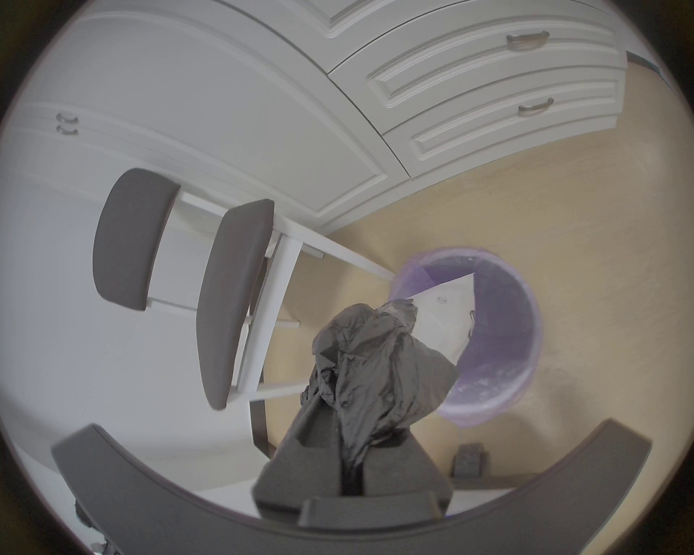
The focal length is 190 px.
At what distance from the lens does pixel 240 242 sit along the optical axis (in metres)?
0.271

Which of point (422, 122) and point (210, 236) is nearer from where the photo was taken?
point (422, 122)

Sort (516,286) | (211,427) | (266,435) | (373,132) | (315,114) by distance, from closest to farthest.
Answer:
1. (516,286)
2. (315,114)
3. (373,132)
4. (211,427)
5. (266,435)

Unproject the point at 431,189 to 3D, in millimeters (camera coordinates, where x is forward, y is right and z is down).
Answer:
(549, 275, -289)

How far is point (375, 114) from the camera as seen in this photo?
324mm

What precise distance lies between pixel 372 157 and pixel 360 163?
1.42 inches

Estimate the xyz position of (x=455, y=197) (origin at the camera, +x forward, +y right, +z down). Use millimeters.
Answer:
(493, 326, -243)

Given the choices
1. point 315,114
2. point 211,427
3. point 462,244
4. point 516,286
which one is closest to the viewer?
point 516,286

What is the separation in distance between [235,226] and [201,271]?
781 millimetres

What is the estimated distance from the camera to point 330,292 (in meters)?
0.742

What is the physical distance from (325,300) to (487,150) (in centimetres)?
75.4

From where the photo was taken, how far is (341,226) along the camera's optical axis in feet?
2.501

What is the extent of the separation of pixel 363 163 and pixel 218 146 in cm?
38.2

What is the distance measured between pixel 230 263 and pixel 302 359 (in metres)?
0.616

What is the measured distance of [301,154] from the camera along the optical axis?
16.42 inches

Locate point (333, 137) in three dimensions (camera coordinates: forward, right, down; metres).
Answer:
(0.379, -0.034, -0.332)

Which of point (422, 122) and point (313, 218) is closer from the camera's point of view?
point (422, 122)

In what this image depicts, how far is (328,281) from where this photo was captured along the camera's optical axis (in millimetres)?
765

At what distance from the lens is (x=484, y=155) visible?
1.336 feet

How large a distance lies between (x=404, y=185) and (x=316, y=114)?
13.66 inches

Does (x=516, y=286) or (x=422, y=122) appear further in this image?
(x=422, y=122)

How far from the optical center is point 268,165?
43.6cm

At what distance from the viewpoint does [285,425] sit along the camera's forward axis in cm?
75.5
